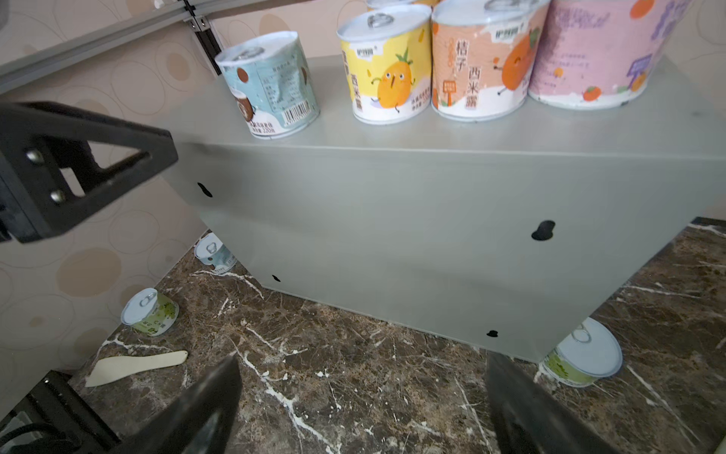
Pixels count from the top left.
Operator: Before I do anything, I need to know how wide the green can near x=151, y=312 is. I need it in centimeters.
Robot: Roughly 9.6 centimeters.
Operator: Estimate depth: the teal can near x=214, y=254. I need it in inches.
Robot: Approximately 22.8 inches.
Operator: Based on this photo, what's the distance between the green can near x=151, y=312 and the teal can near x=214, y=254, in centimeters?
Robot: Approximately 15.1 centimeters.
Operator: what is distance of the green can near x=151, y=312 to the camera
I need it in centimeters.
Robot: Depth: 51.4 centimeters.
